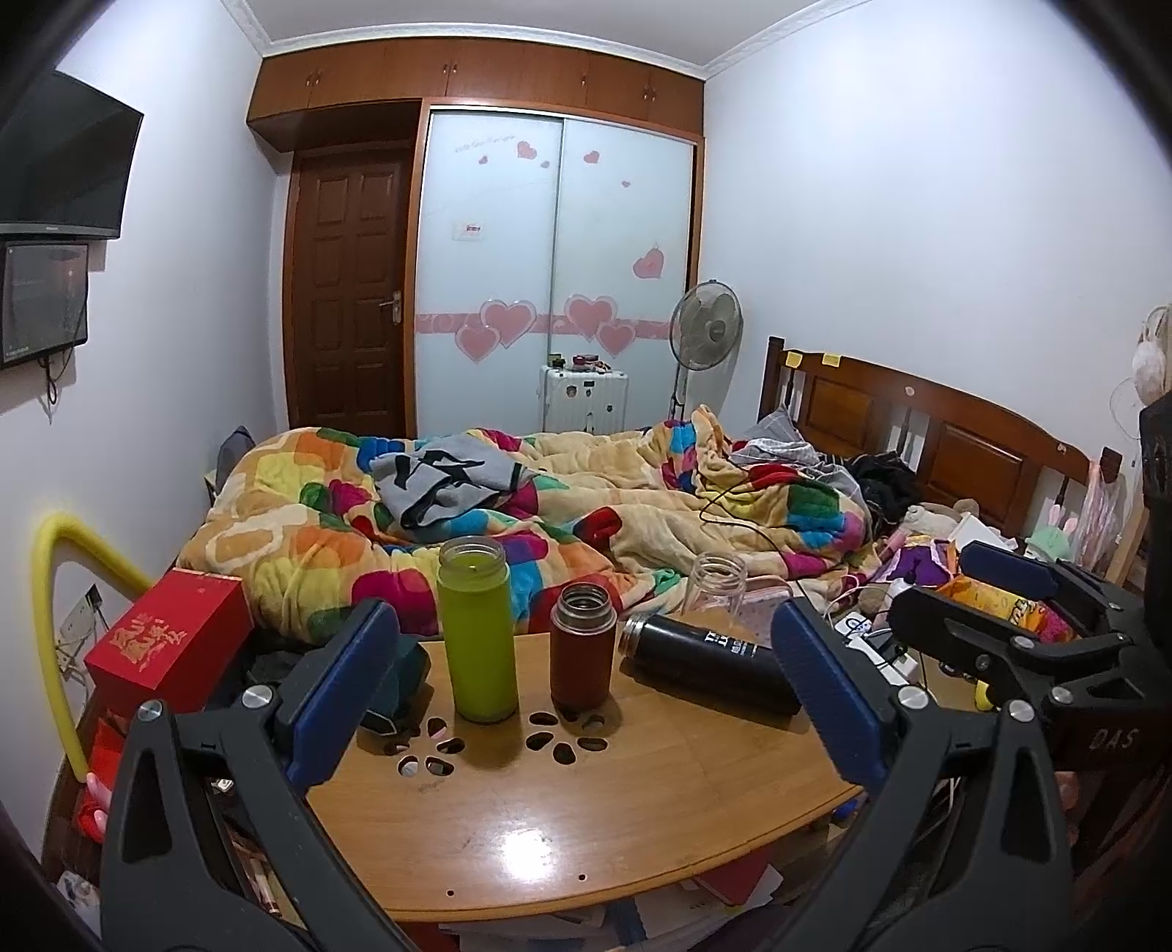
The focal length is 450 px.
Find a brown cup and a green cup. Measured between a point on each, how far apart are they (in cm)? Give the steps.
Brown cup: at (584, 648), depth ~ 37.8 cm
Green cup: at (477, 629), depth ~ 34.6 cm
Difference across the image ~ 9.1 cm
Depth difference = 37.8 - 34.6 = 3.2 cm
Distance = sqrt(difference across the image**2 + depth difference**2) = sqrt(9.1**2 + 3.2**2) = 9.6 cm
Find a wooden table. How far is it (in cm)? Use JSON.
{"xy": [622, 828], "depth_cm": 27.9}
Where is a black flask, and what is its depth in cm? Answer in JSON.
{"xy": [706, 663], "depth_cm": 42.0}
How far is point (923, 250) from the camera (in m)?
0.990
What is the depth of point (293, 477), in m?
0.946
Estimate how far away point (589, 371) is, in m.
1.989
